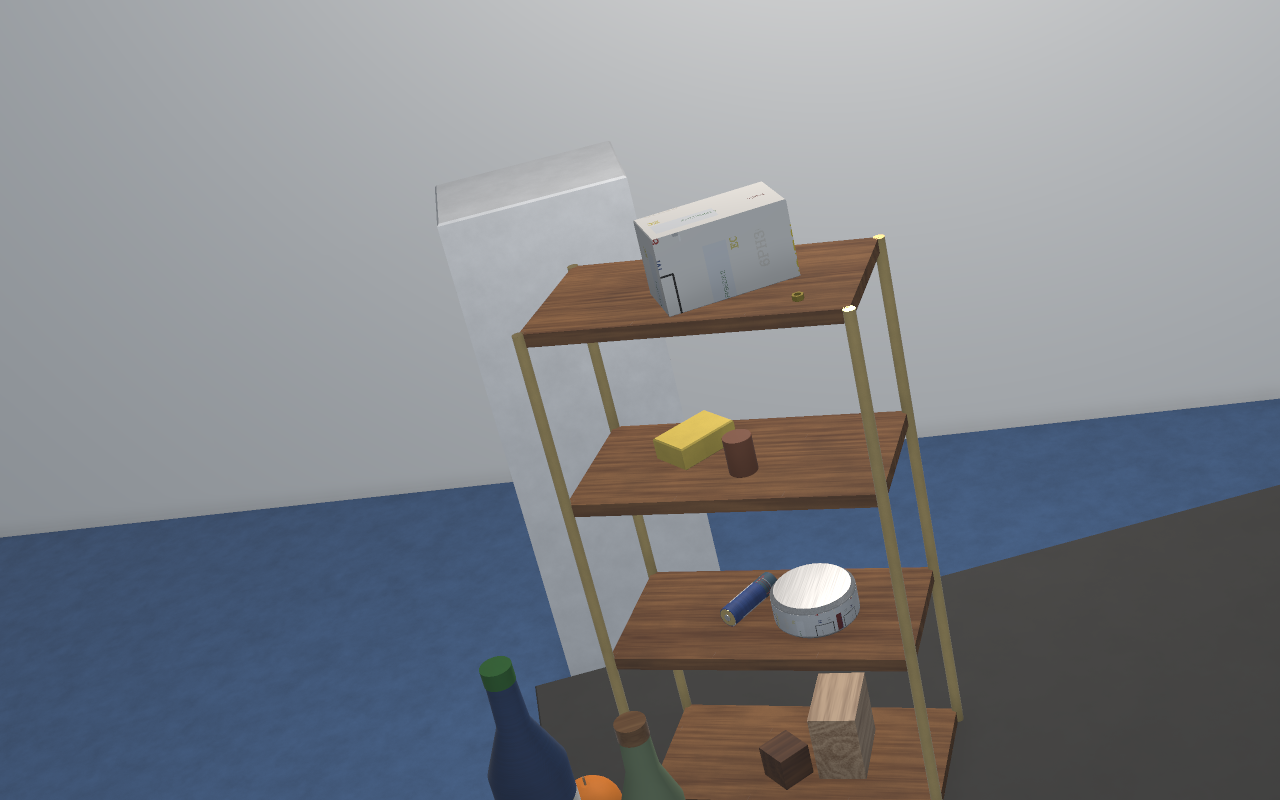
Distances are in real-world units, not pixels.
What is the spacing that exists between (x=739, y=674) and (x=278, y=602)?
2.295 meters

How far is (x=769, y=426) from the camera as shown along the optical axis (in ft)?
4.948

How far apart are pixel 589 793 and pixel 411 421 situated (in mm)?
2614

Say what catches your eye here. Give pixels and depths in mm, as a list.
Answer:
- can [815,600]: 1484 mm
- block [786,759]: 1563 mm

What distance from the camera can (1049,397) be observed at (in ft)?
12.287

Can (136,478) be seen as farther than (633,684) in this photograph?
Yes

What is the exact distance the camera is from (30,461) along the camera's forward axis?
438.8cm

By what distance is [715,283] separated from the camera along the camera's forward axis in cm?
133.8

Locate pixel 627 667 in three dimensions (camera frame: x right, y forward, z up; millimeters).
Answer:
(-12, 1534, -266)

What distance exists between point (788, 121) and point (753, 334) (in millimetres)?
551

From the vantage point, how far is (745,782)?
1.600 meters

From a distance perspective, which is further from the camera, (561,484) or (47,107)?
(47,107)

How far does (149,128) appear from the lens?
3826 mm

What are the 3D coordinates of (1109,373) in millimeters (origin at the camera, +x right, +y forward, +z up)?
(1122, 3688, 63)

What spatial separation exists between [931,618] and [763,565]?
170.2cm

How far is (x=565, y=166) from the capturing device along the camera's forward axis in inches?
116.67

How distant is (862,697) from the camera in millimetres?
1576

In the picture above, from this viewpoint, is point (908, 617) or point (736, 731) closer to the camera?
point (908, 617)
